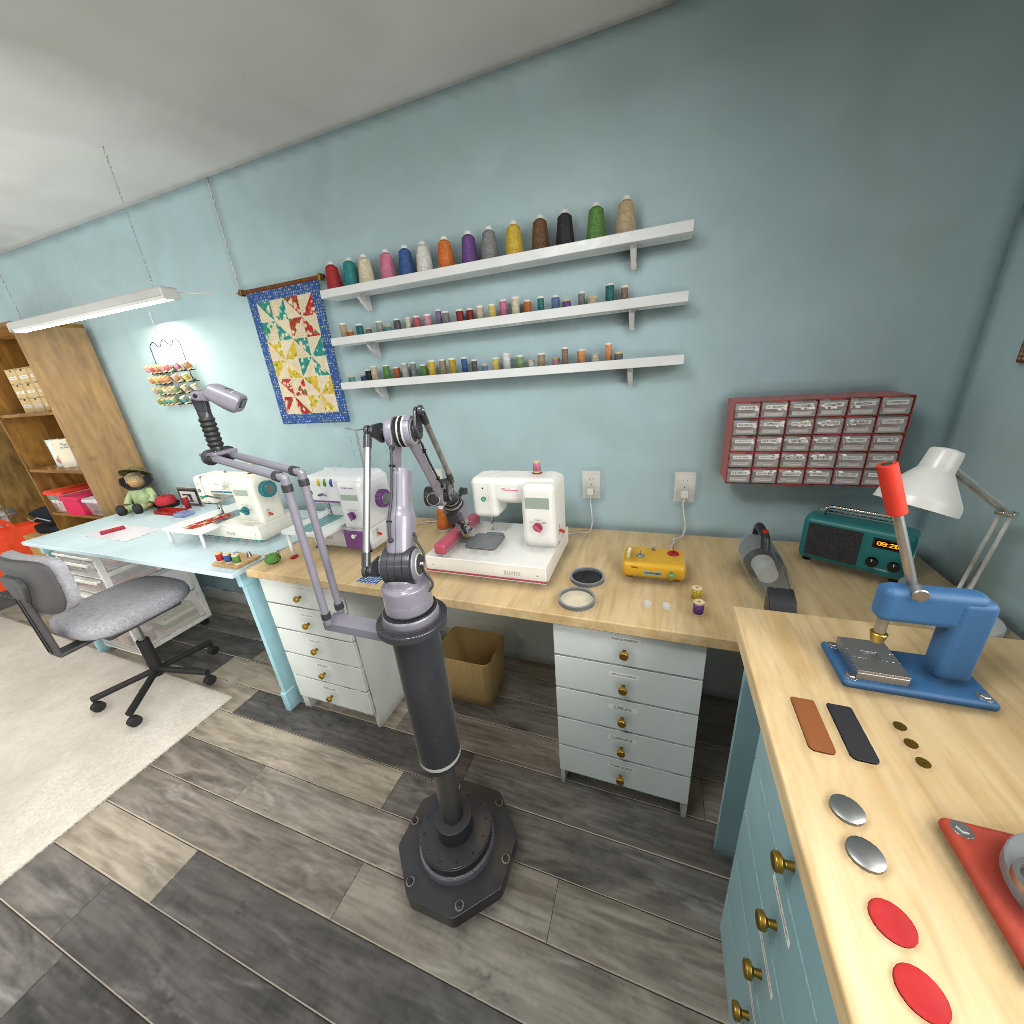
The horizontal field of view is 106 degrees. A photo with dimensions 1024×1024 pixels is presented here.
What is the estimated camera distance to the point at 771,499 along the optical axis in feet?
4.501

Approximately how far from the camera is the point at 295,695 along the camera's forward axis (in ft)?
6.005

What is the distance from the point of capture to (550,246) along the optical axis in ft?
4.073

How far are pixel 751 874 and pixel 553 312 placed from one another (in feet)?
4.982

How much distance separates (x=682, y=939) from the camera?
3.309ft

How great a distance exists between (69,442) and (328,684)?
2.181 meters

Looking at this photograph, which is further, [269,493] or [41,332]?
[41,332]

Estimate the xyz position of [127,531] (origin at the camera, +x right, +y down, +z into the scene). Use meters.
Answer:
(-2.077, 0.105, 2.071)

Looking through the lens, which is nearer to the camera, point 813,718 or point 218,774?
point 813,718

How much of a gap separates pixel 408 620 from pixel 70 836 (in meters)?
1.704

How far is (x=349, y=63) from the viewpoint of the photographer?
3.696 ft

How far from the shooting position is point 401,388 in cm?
171.3

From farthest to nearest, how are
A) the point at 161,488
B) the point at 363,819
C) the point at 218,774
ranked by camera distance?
the point at 161,488 → the point at 218,774 → the point at 363,819

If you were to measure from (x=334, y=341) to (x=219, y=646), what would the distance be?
1.967 m

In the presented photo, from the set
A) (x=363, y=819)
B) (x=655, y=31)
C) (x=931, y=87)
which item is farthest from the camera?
(x=363, y=819)

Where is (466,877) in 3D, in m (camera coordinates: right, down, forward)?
(-0.132, 1.062, 1.114)

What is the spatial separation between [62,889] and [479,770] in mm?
1349

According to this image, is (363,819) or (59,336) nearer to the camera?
(363,819)

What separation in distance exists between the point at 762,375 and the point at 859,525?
0.540 metres

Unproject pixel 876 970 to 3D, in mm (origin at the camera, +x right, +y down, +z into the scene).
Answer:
(346, 435, 364)

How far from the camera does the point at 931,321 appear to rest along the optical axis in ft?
3.523

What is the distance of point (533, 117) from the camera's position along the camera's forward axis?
120.8 cm

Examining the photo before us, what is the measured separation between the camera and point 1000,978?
13.90 inches
